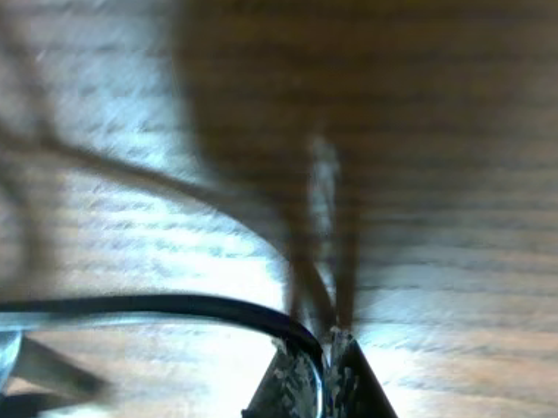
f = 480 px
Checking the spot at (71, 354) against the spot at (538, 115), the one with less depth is the spot at (538, 115).
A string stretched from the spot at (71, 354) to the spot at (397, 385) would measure 7.3 cm.
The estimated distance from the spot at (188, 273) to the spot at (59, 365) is 4.5 cm.
